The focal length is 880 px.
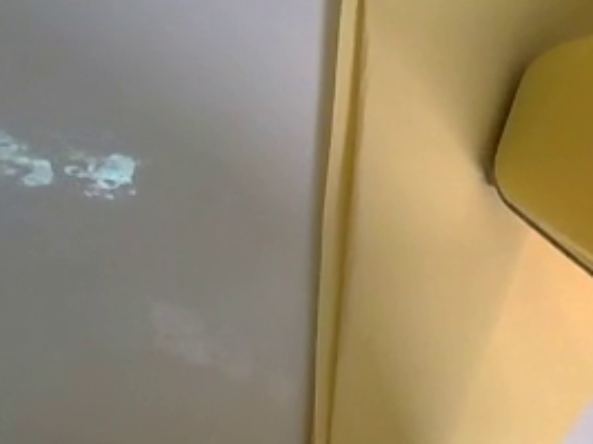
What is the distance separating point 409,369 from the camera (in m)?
0.09

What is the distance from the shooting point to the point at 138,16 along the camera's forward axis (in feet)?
0.21

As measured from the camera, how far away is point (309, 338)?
0.08 m

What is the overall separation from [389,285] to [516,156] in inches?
0.69

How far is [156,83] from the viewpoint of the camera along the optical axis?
6.7 cm

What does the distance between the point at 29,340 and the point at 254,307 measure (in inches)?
0.73

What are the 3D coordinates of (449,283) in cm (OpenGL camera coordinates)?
(1.6, -0.6, -8.9)

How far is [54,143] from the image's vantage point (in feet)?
0.21

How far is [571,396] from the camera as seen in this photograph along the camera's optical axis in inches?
4.17

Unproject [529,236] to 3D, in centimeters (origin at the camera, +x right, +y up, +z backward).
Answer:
(2.6, -0.2, -9.6)

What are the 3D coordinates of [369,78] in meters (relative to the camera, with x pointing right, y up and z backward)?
(0.007, 0.013, -0.078)

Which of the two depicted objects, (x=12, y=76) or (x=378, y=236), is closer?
(x=12, y=76)

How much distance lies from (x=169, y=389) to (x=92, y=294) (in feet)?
0.04

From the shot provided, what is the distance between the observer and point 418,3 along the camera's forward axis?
7.9cm

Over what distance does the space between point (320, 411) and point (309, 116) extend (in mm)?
27

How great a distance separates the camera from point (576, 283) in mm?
102

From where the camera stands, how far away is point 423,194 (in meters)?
0.09
